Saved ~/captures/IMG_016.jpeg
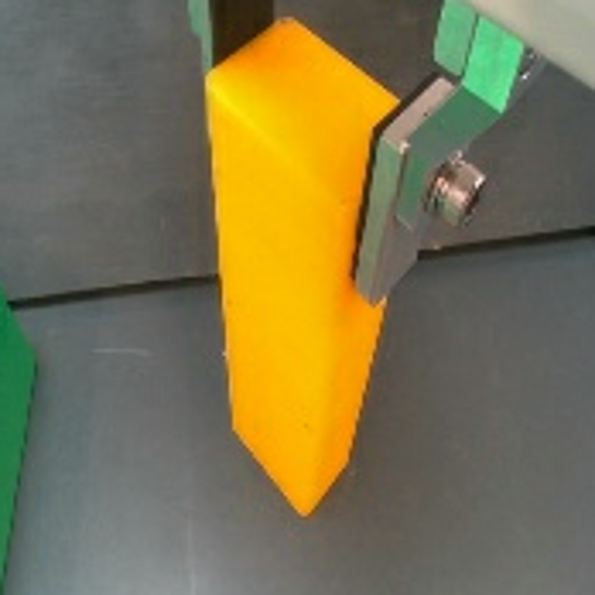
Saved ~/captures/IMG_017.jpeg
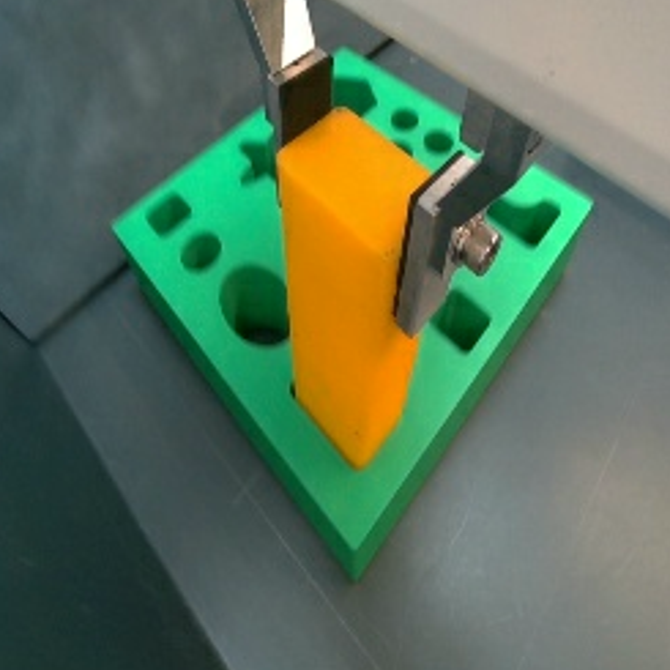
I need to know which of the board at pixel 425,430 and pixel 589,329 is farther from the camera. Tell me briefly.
Pixel 589,329 is deeper.
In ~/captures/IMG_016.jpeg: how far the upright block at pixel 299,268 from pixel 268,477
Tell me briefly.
Best guess: 12.7 centimeters.
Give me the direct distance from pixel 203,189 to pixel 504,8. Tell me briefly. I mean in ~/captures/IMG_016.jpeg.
Around 22.4 centimeters.
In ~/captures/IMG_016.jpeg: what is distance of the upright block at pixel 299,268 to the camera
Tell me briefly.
Approximately 14.2 centimeters.
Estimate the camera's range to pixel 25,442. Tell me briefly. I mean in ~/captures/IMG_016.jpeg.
Around 24.8 centimeters.
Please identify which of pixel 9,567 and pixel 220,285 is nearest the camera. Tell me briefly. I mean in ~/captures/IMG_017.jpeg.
Pixel 9,567 is closer to the camera.
